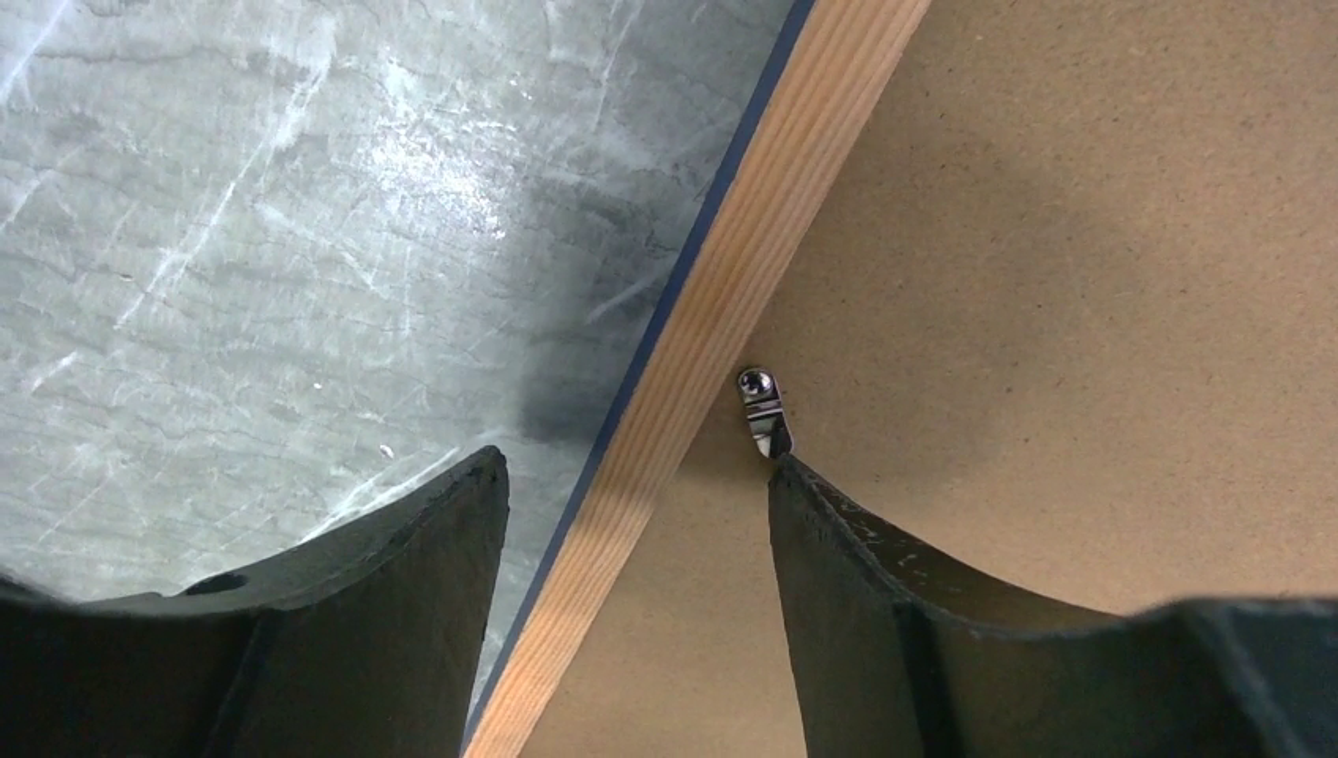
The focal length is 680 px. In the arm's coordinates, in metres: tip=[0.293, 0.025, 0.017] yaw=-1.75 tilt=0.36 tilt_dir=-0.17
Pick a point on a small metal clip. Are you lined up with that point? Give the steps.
Small metal clip: at (759, 394)
Where the gripper would land: (639, 463)
Error right in the picture ≈ 0.026 m
Error up in the picture ≈ 0.016 m
Picture right, in the arm's axes = (cos(yaw), sin(yaw)) = (cos(-1.75), sin(-1.75)) = (-0.178, -0.984)
Picture up, in the arm's axes = (-sin(yaw), cos(yaw)) = (0.984, -0.178)
Move = error right · picture right + error up · picture up = 0.026 · (-0.178, -0.984) + 0.016 · (0.984, -0.178) = (0.011, -0.028) m
Target = tip + move = (0.293, 0.025) + (0.011, -0.028) = (0.304, -0.003) m
Length of the move = √(0.011² + (-0.028)²) = 0.030 m
Lined up (within 0.02 m)? 0.030 ≥ 0.02, so no
